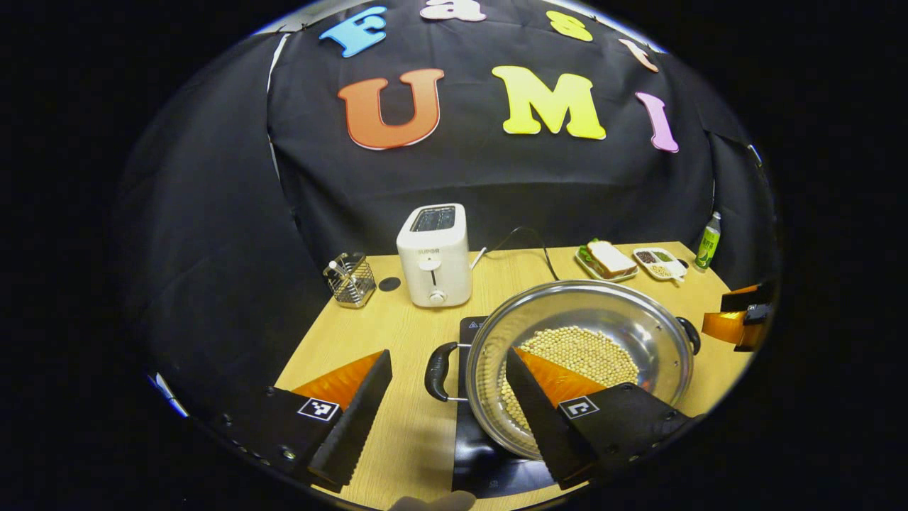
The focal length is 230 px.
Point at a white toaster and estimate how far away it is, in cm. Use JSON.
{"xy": [434, 253], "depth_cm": 34.5}
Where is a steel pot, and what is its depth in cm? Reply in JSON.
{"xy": [641, 321], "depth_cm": 21.4}
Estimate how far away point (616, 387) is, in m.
0.069
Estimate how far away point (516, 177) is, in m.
0.556
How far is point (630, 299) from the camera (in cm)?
23.2
